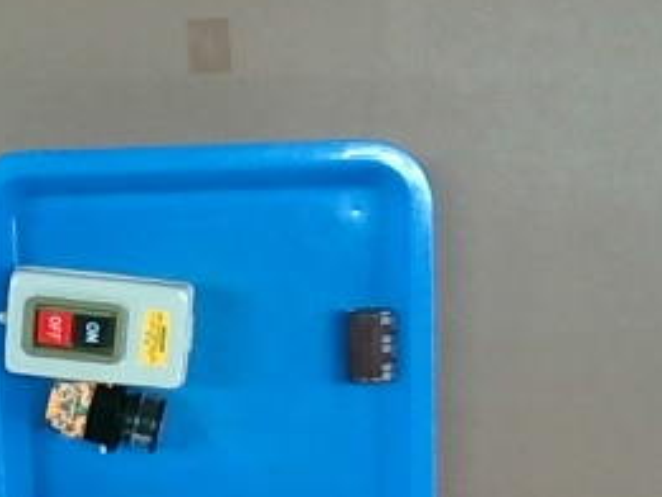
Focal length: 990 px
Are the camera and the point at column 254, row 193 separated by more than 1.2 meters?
nope
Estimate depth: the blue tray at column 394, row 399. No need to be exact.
0.58 meters
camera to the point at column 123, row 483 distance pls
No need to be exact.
0.58 meters
